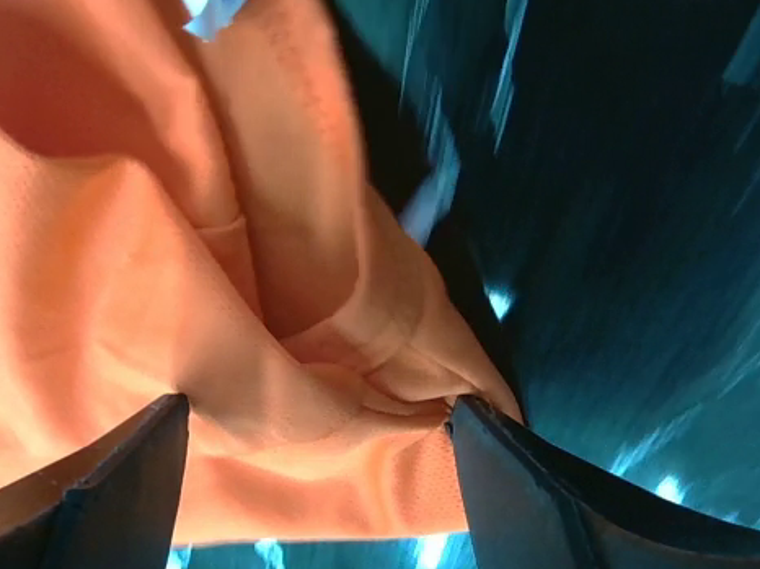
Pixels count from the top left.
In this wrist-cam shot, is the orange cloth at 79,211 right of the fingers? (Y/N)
N.

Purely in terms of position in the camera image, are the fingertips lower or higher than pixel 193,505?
Higher.

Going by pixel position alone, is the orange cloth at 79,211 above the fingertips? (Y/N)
Y.

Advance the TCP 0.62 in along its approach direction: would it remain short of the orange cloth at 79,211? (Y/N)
Y.

